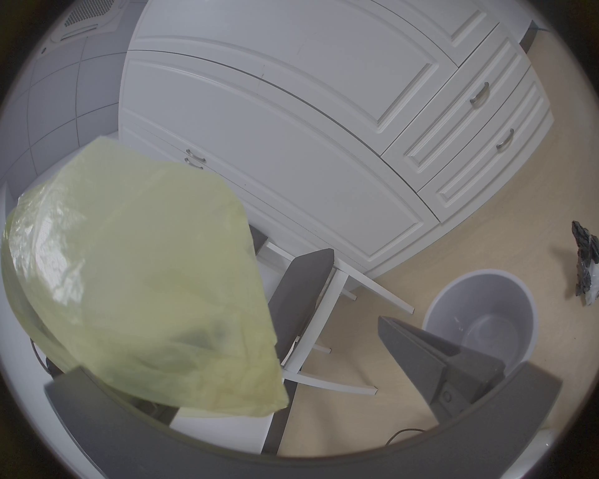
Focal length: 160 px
Depth of the point at [378, 246] from the viewer? Reply in plain English.
It's 66.1 cm away.
Is the point at [388, 328] located more distant from the camera compared to the point at [284, 355]?
No
Depth comparison between the point at [320, 294] and the point at [375, 357]: which is farther? Reply in plain English.
Farther: the point at [375, 357]
If I'm looking through this camera, how far away is the point at [418, 139]? Reply in plain English.
About 36.3 cm.
